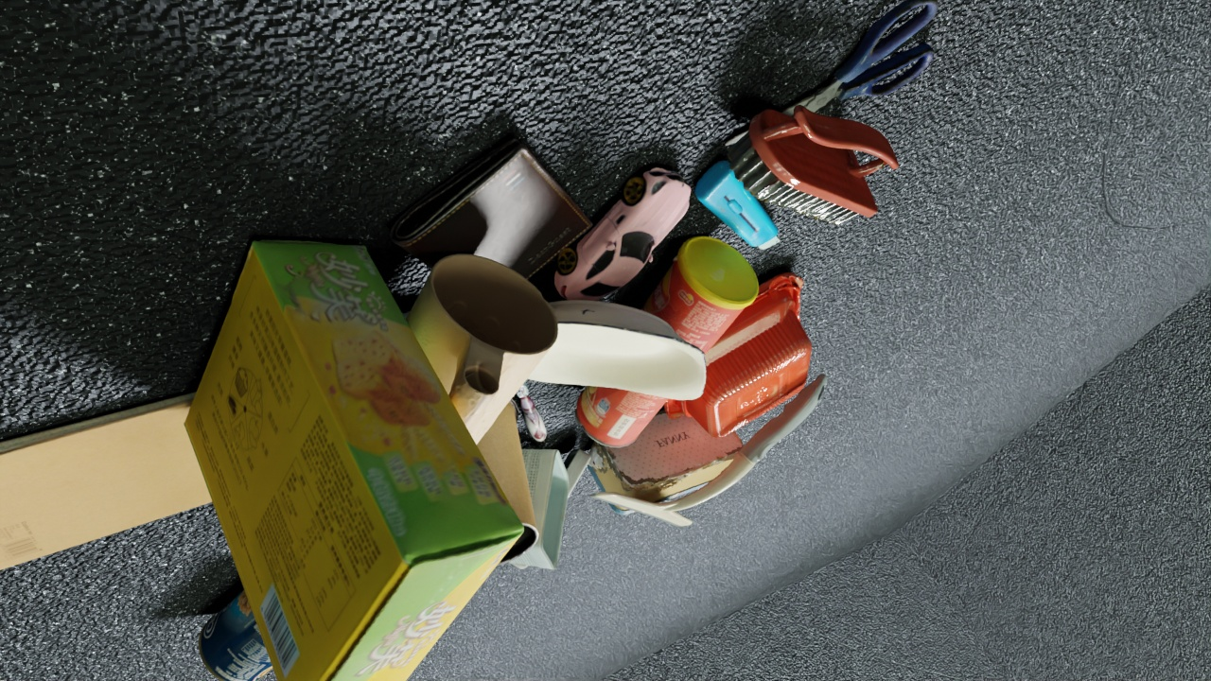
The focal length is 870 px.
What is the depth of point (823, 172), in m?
0.573
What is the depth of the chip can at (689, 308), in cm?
75.2
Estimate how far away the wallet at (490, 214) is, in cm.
54.9
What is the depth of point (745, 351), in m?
0.835
